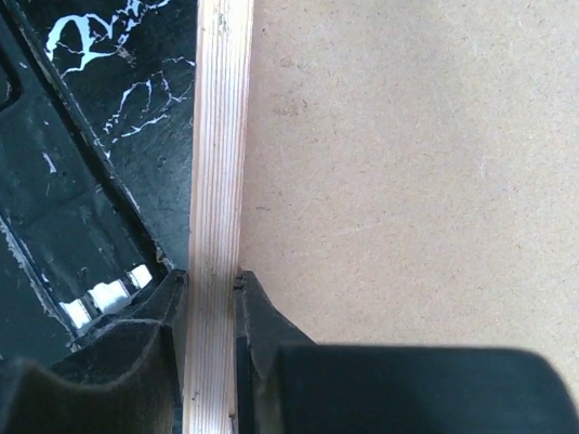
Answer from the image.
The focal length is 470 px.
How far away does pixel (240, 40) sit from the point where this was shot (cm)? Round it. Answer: 13 cm.
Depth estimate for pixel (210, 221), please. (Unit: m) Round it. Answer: 0.14 m.
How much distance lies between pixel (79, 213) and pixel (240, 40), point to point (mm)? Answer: 165 mm.
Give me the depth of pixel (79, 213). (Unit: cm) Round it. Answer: 25 cm.
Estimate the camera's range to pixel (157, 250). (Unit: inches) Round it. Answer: 10 in.
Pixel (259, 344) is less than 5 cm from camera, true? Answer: No.
